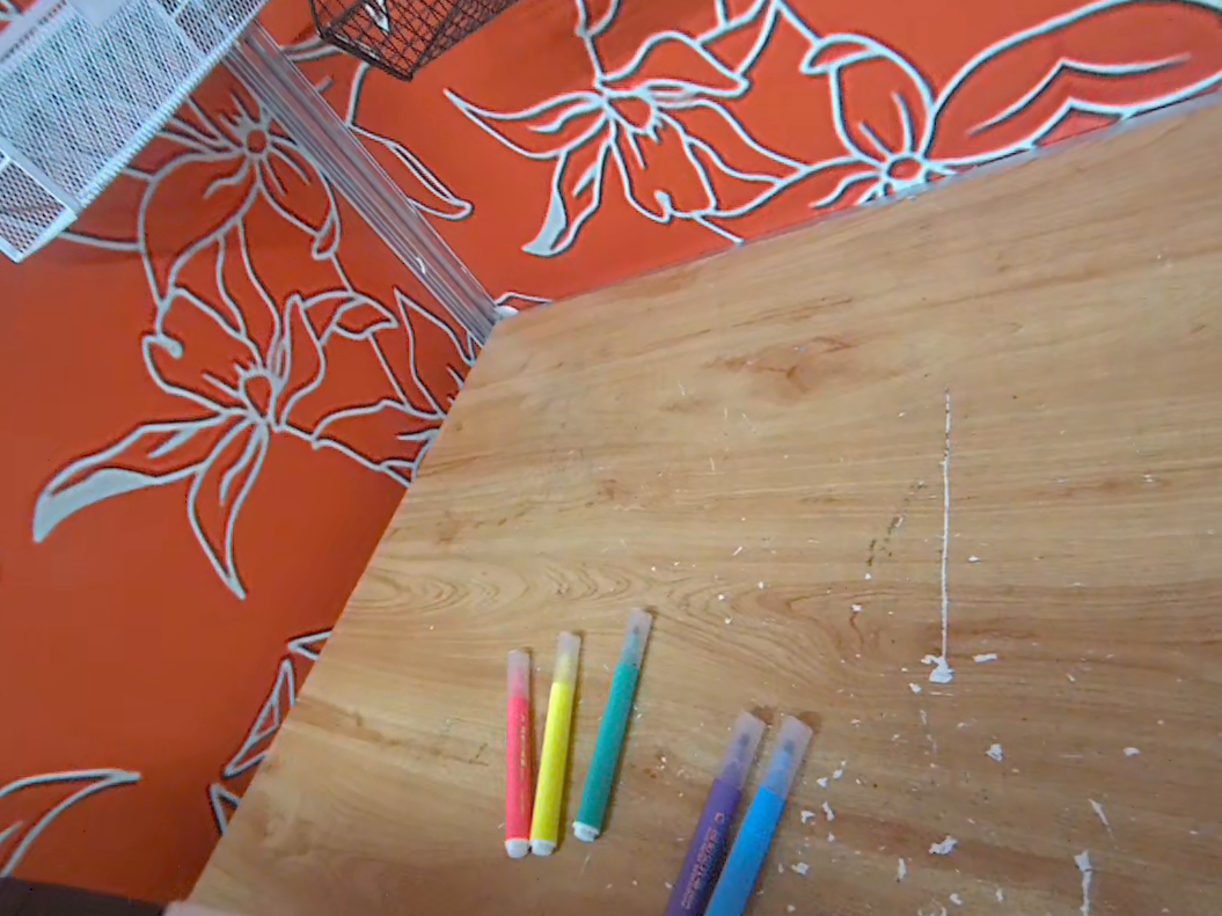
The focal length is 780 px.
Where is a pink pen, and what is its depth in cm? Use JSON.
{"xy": [516, 752], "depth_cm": 49.3}
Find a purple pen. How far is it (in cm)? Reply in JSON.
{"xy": [711, 834], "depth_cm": 38.7}
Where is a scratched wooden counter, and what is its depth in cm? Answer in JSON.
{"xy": [1219, 330], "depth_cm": 38.7}
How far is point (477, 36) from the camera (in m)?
0.662
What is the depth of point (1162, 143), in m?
0.473
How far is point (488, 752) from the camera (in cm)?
52.7
